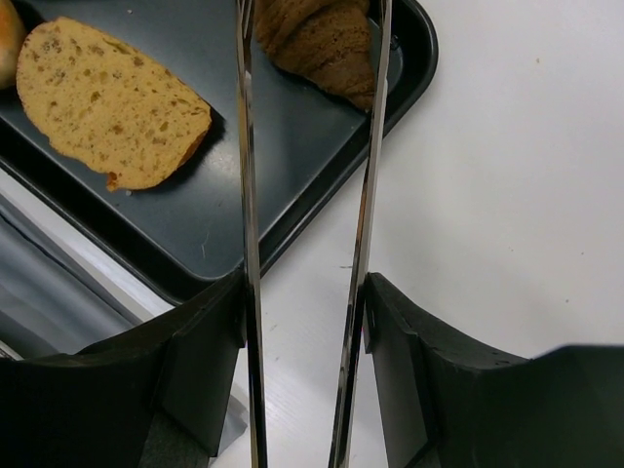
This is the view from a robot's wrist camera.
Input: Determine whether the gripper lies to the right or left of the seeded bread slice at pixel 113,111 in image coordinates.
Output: Right
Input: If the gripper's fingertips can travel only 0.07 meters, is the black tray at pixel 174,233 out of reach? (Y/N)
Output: Y
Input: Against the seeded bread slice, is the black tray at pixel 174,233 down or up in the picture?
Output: Down
